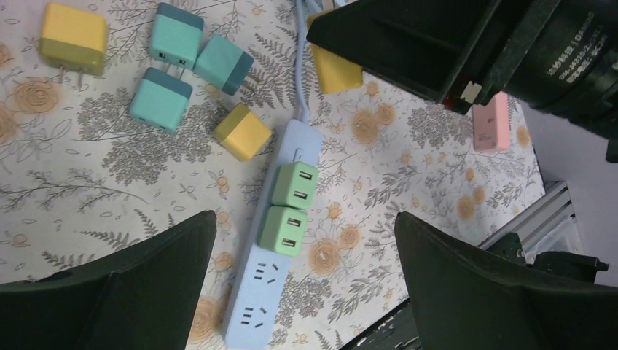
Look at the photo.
<question>To withdraw sideways from the yellow plug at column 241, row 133, should the gripper move to the left or to the right?</question>
<answer>Right</answer>
<question>In image coordinates, must the blue power strip move up or down to reach the yellow plug?</question>
<answer>Up</answer>
<question>Should the robot shift its gripper right or left to make more space between the gripper and the blue power strip?</question>
<answer>Right</answer>
